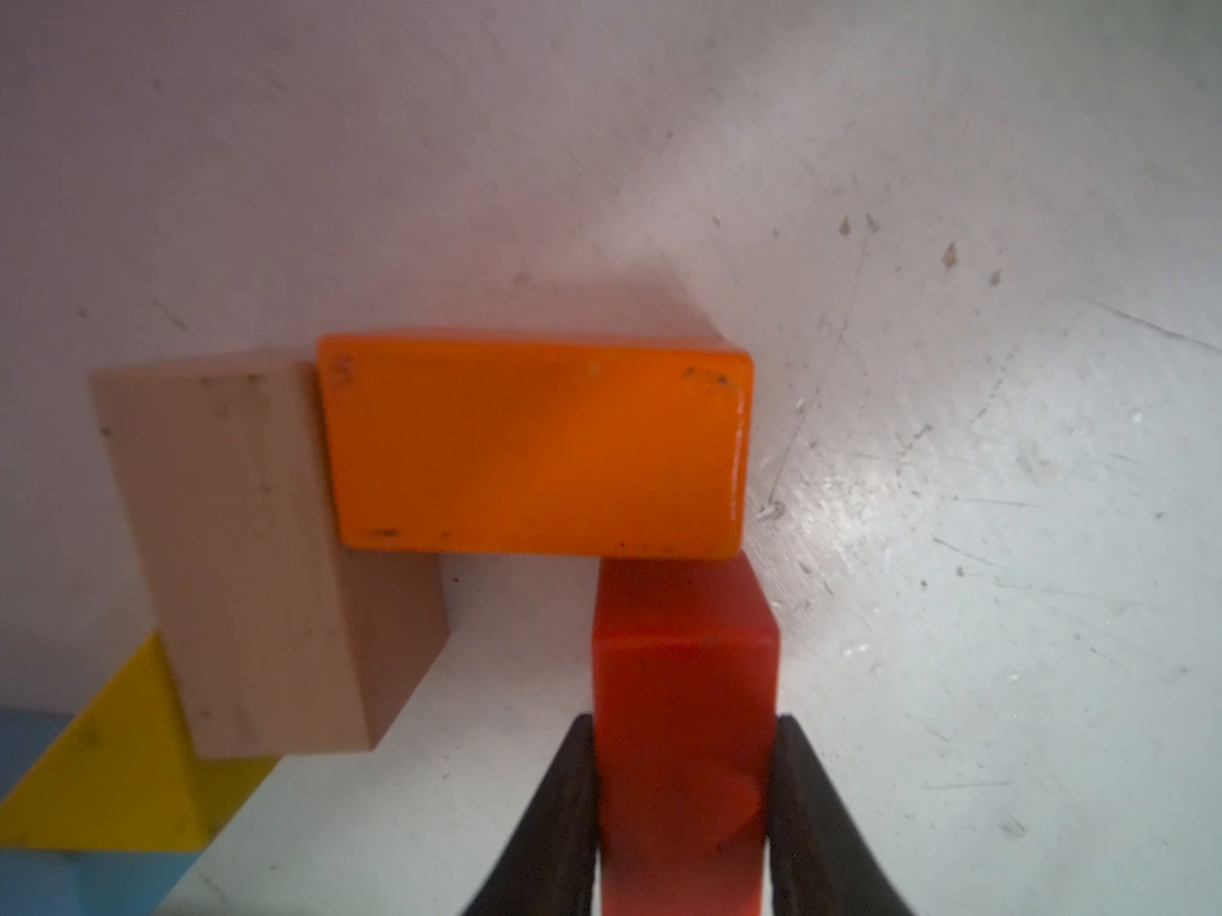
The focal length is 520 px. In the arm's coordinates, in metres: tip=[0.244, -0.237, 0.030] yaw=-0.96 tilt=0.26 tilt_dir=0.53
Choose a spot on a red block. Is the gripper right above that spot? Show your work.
Red block: at (682, 639)
Where the gripper would land: (677, 744)
Gap right in the image ~ 0.000 m
Gap up in the image ~ 0.028 m
Image right, in the arm's axes = (cos(yaw), sin(yaw)) = (cos(-0.96), sin(-0.96)) = (0.574, -0.819)
Image up, in the arm's axes = (-sin(yaw), cos(yaw)) = (0.819, 0.574)
Move = gap right * image right + gap up * image up = 0.000 * (0.574, -0.819) + 0.028 * (0.819, 0.574) = (0.023, 0.016) m
New position = tip + move = (0.244, -0.237) + (0.023, 0.016) = (0.267, -0.221) m
Length of the move = sqrt(0.023**2 + 0.016**2) = 0.028 m
Lined up (within 0.02 m)? 0.028 >= 0.02, so no
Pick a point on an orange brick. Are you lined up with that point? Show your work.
Orange brick: at (535, 447)
Where the gripper would land: (677, 744)
Gap right in the image ~ -0.020 m
Gap up in the image ~ 0.055 m
Image right, in the arm's axes = (cos(yaw), sin(yaw)) = (cos(-0.96), sin(-0.96)) = (0.574, -0.819)
Image up, in the arm's axes = (-sin(yaw), cos(yaw)) = (0.819, 0.574)
Move = gap right * image right + gap up * image up = -0.020 * (0.574, -0.819) + 0.055 * (0.819, 0.574) = (0.034, 0.048) m
New position = tip + move = (0.244, -0.237) + (0.034, 0.048) = (0.278, -0.189) m
Length of the move = sqrt(0.034**2 + 0.048**2) = 0.059 m
Lined up (within 0.02 m)? 0.059 >= 0.02, so no
